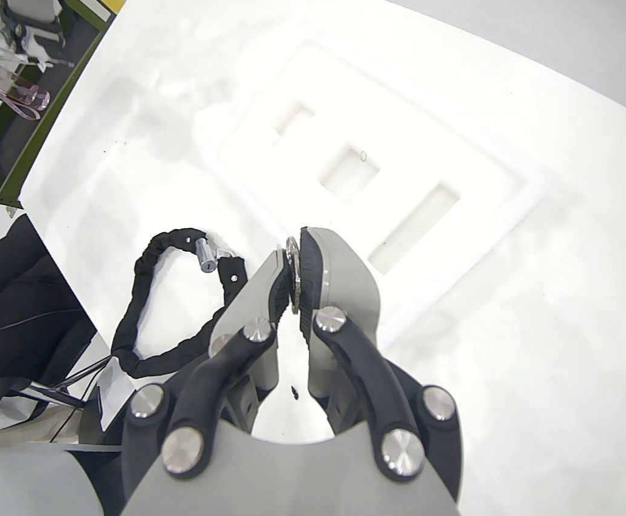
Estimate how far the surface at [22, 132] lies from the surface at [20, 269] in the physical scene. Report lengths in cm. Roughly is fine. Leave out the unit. 66
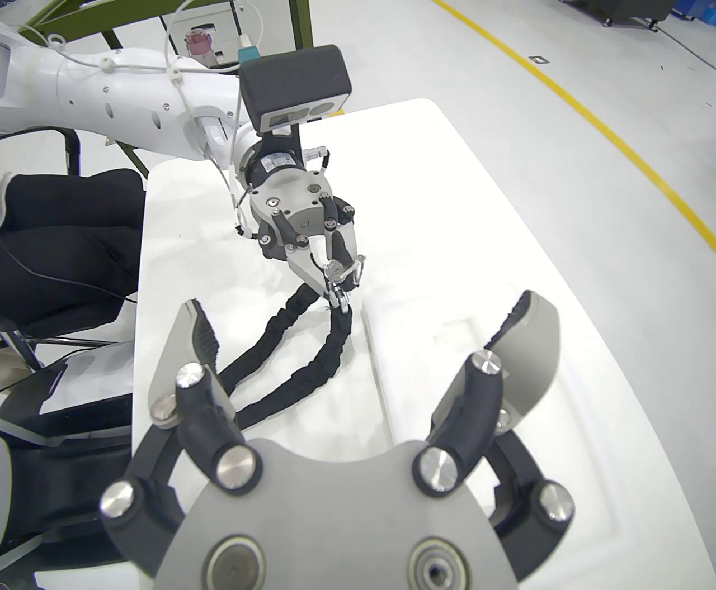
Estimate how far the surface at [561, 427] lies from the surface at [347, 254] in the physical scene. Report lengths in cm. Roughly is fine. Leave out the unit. 29
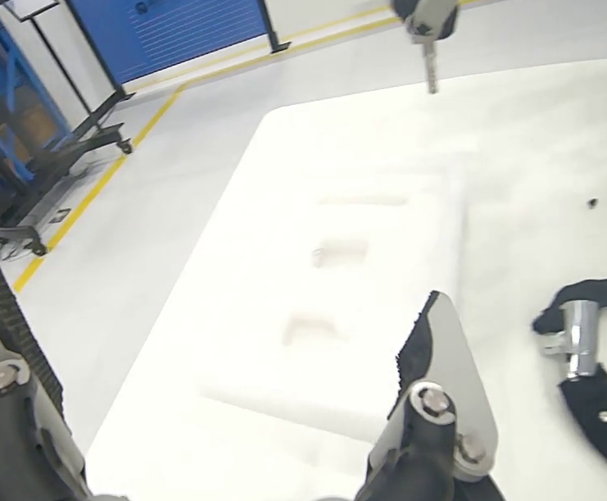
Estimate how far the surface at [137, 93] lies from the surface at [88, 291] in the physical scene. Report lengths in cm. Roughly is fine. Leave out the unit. 269
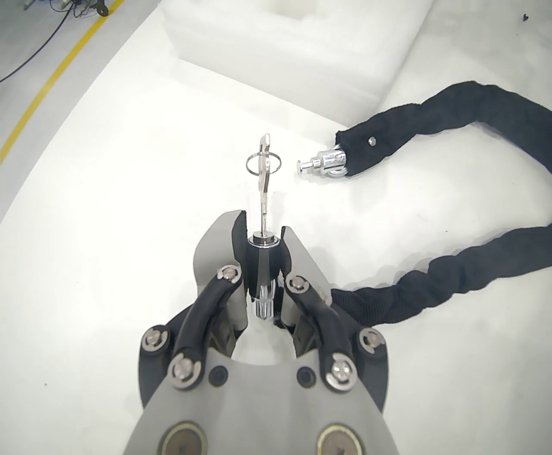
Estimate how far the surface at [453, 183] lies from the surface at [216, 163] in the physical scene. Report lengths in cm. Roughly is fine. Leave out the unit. 19
